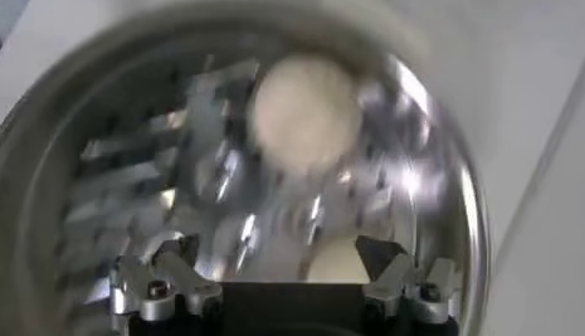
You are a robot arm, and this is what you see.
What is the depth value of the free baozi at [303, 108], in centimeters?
Around 26.6 cm
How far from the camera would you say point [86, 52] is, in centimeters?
Around 20.6 cm
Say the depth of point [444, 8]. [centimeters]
Around 51.5 cm
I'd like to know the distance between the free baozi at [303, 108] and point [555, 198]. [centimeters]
Around 44.2 cm
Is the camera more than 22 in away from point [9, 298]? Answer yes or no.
No
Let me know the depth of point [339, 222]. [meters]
Around 0.320 m
